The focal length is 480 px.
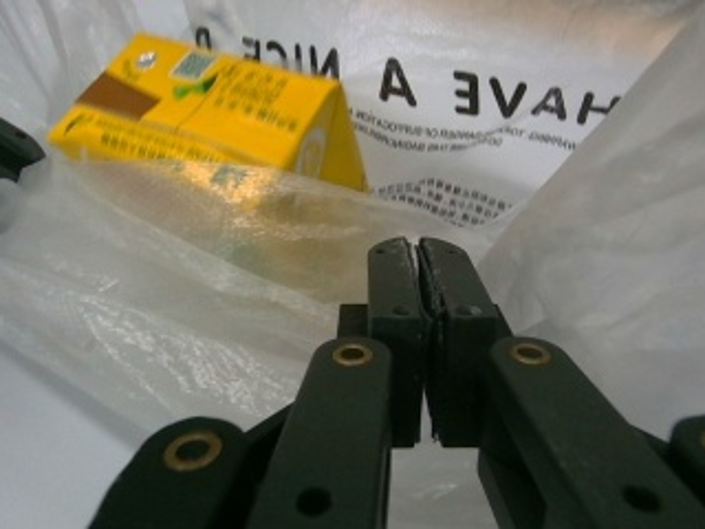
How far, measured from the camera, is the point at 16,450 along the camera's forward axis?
20.1cm

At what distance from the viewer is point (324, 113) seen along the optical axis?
4.48 inches

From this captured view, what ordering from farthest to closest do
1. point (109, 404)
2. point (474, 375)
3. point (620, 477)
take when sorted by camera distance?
point (109, 404), point (474, 375), point (620, 477)

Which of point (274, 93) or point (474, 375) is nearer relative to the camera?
point (474, 375)

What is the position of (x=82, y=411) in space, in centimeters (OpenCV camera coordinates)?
(-11.0, 6.0, 20.4)

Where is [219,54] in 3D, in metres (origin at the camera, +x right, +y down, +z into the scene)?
(-0.034, -0.054, 0.124)

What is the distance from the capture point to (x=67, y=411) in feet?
0.67

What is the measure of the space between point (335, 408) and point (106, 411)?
175 millimetres

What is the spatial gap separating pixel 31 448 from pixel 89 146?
14.6 centimetres

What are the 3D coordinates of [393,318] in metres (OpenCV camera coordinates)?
(0.007, 0.009, 0.079)

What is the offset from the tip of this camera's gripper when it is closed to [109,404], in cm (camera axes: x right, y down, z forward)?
(-11.4, 5.0, 8.8)

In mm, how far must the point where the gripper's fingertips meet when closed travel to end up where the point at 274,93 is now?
58

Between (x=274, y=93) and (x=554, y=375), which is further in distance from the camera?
(x=274, y=93)

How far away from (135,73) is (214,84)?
2.5 centimetres

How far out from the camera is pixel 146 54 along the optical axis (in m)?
0.13

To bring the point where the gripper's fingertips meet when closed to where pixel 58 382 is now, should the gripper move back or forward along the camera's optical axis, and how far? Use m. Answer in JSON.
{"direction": "forward", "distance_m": 0.100}

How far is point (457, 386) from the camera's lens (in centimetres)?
7.9

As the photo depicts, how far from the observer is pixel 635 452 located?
51 millimetres

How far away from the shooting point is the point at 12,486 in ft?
0.64

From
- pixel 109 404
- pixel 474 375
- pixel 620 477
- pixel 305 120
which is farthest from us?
pixel 109 404

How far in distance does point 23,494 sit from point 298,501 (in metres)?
0.20

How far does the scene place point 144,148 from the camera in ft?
0.37

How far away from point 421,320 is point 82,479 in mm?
174

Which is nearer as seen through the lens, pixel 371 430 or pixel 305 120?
pixel 371 430

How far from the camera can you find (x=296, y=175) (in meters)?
0.11

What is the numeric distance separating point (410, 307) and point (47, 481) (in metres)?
0.18

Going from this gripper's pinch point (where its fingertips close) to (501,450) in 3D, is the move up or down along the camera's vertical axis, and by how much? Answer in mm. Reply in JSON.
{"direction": "down", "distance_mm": 22}
